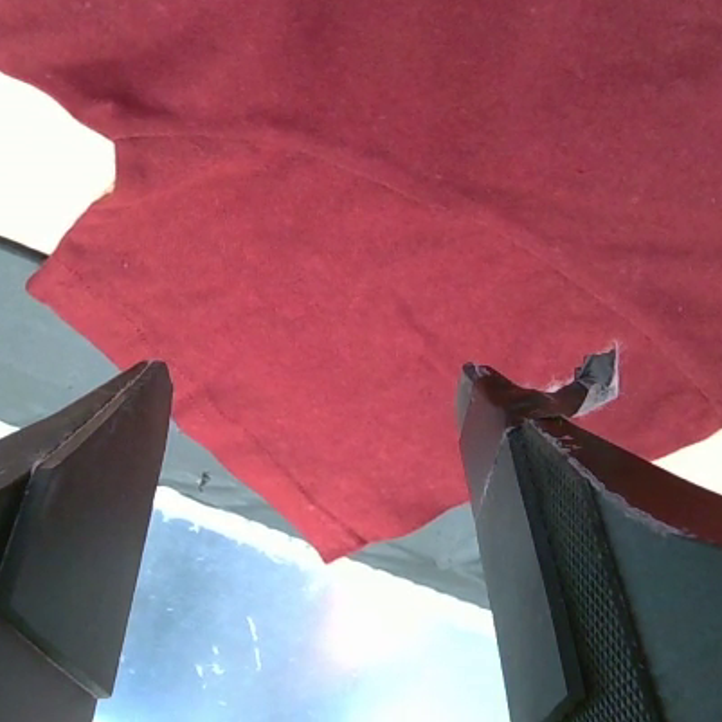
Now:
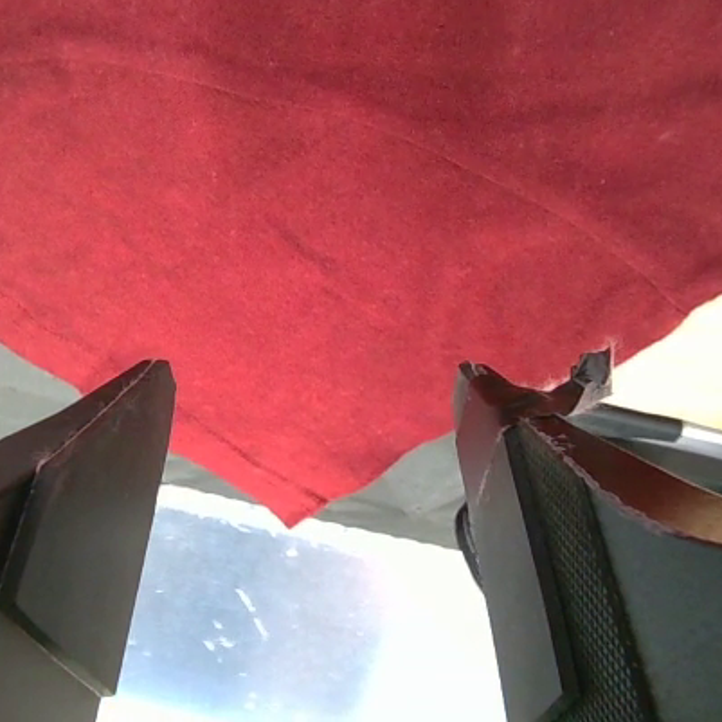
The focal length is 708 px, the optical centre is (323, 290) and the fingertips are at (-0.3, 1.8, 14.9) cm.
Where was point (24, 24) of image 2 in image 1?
[241, 110]
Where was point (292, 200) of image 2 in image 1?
[417, 282]
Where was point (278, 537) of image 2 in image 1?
[305, 571]
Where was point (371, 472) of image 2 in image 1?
[416, 522]
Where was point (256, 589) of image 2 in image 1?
[266, 619]
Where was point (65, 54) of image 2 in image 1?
[266, 139]
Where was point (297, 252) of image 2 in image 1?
[408, 324]
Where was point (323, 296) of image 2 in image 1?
[418, 363]
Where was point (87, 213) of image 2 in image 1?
[231, 263]
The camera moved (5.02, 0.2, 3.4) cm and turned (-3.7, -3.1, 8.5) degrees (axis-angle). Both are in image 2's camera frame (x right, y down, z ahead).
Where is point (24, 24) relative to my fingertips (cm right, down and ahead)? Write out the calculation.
In image 1: (241, 110)
Lens distortion: small
Corrected for the turn = (241, 110) rotated by (3.7, 3.1, -8.5) degrees = (249, 73)
Disparity in x = 249 − 24 = 225 px
Pixels from centre = 249 − 323 = -74 px
Depth = (focal length × move right − pixels from centre × move ahead) ÷ disparity = (708 × 5.02 − (-74) × 3.4) ÷ 225 = (3554.16 − (-251.6)) ÷ 225 = 3805.76 ÷ 225 = 16.9 cm
Right of the camera = (x − centre x) × depth ÷ focal length = (24 − 323) × 16.9 ÷ 708 = -7.1 cm
Down from the camera = (y − centre y) × depth ÷ focal length = (24 − 290) × 16.9 ÷ 708 = -6.3 cm
Offset = (right, down, depth) − fingertips = (-7.1, -6.3, 16.9) − (-0.3, 1.8, 14.9) = (-6.8, -8.1, 2.0) cm
Between the fingers? no
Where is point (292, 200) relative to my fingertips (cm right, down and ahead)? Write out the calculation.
In image 1: (417, 282)
Lens distortion: small
Corrected for the turn = (417, 282) rotated by (3.7, 3.1, -8.5) degrees = (451, 219)
Disparity in x = 451 − 292 = 159 px
Pixels from centre = 451 − 323 = 128 px
Depth = (focal length × move right − pixels from centre × move ahead) ÷ disparity = (708 × 5.02 − 128 × 3.4) ÷ 159 = (3554.16 − 435.2) ÷ 159 = 3118.96 ÷ 159 = 19.6 cm
Right of the camera = (x − centre x) × depth ÷ focal length = (292 − 323) × 19.6 ÷ 708 = -0.9 cm
Down from the camera = (y − centre y) × depth ÷ focal length = (200 − 290) × 19.6 ÷ 708 = -2.5 cm
Offset = (right, down, depth) − fingertips = (-0.9, -2.5, 19.6) − (-0.3, 1.8, 14.9) = (-0.6, -4.3, 4.7) cm
Between the fingers? no
